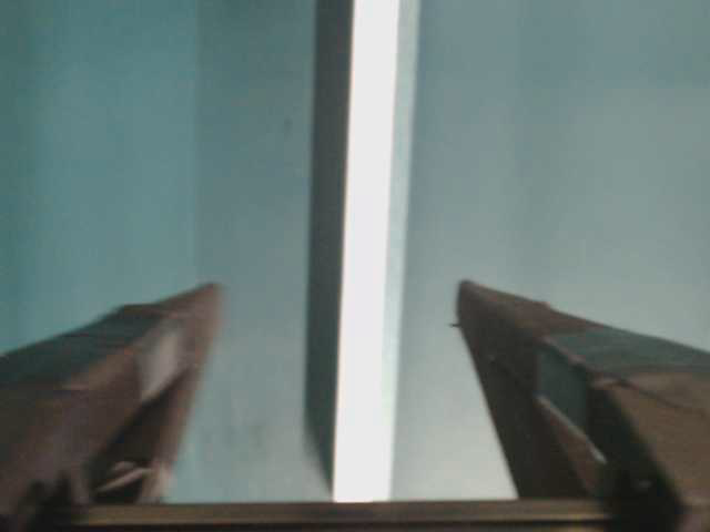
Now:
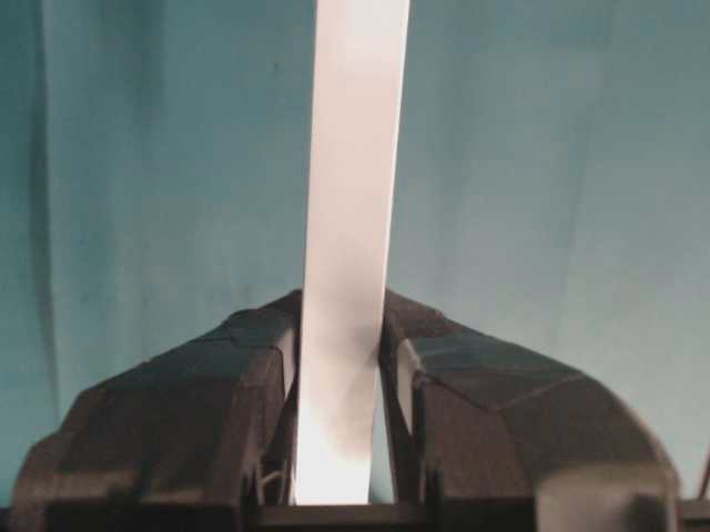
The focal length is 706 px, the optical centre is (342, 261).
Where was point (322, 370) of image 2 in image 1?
moved
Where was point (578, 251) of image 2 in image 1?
out of view
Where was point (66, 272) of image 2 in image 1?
out of view
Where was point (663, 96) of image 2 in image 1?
out of view
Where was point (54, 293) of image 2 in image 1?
out of view
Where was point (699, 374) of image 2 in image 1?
out of view
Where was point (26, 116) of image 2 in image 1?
out of view
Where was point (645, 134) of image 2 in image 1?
out of view
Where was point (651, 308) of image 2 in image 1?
out of view
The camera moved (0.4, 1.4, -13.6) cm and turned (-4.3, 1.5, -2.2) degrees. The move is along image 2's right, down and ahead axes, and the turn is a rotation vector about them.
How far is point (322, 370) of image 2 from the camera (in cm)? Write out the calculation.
Same point in image 1: it moved, so can't triangulate
Estimated depth ≈ 13.4 cm
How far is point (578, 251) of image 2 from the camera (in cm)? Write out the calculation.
Same point in image 1: out of view, so can't triangulate
Estimated depth ≈ 43.6 cm
